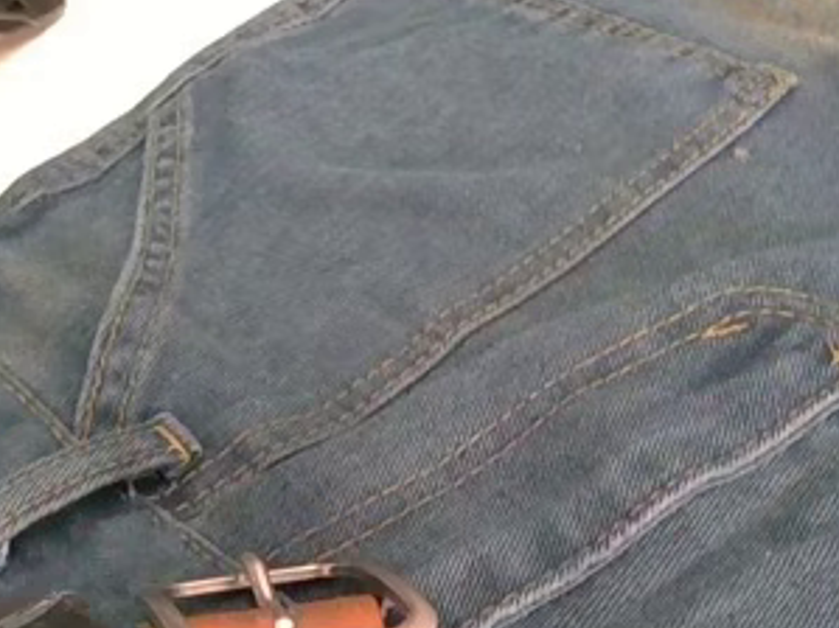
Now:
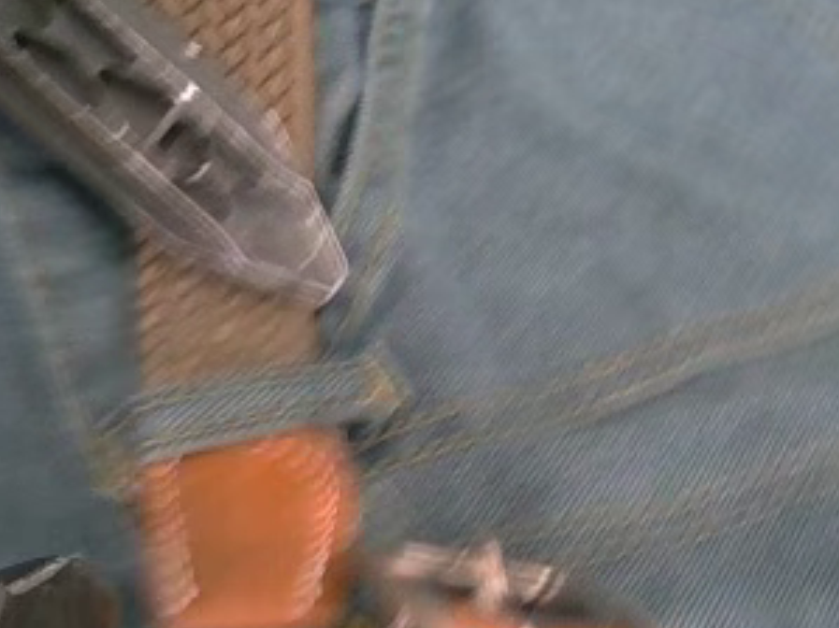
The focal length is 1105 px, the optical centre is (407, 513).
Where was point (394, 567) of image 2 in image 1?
[179, 594]
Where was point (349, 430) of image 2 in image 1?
[150, 482]
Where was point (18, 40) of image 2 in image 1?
moved
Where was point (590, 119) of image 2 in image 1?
[334, 167]
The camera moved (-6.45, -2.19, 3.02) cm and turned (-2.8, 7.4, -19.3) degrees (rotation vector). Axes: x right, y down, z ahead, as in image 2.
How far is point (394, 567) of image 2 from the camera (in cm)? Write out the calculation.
Match in image 1: (179, 594)
Lens distortion: small
Without the rotation = (179, 594) rotated by (2.8, -7.4, 19.3) degrees = (23, 436)
Parallax in x = 23 - 394 = -371 px
Pixels from centre = 23 - 407 = -384 px
Depth = (focal length * move right - pixels from centre * move ahead) / parallax = (1105 * (-6.45) - (-384) * 3.02) / (-371) = (-7127.25 - (-1159.68)) / (-371) = -5967.57 / (-371) = 16.1 cm
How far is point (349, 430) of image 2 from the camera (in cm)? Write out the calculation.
Match in image 1: (150, 482)
Lens distortion: small
Without the rotation = (150, 482) rotated by (2.8, -7.4, 19.3) degrees = (31, 315)
Parallax in x = 31 - 349 = -318 px
Pixels from centre = 31 - 407 = -376 px
Depth = (focal length * move right - pixels from centre * move ahead) / parallax = (1105 * (-6.45) - (-376) * 3.02) / (-318) = (-7127.25 - (-1135.52)) / (-318) = -5991.73 / (-318) = 18.8 cm
